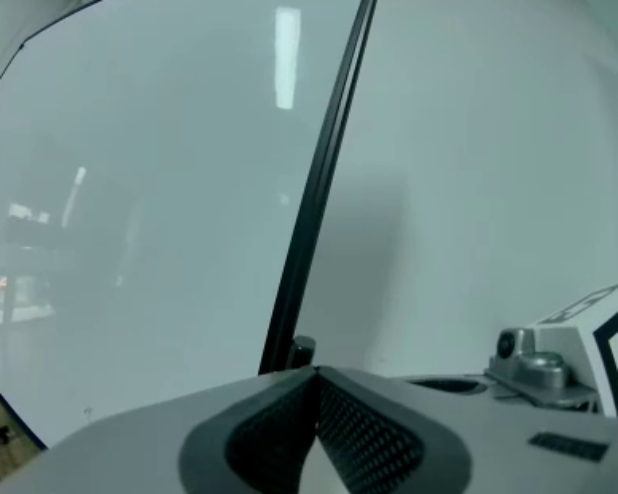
1. The spot at (340, 188) is how far from the camera? (Unit: m) Return JSON.
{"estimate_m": 0.579}
2. The spot at (344, 166) is how far from the camera? (Unit: m) Return JSON.
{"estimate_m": 0.586}
3. The spot at (346, 295) is how far from the camera? (Unit: m) Return JSON.
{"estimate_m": 0.535}
4. The spot at (250, 198) is how far from the camera? (Unit: m) Return JSON.
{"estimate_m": 0.551}
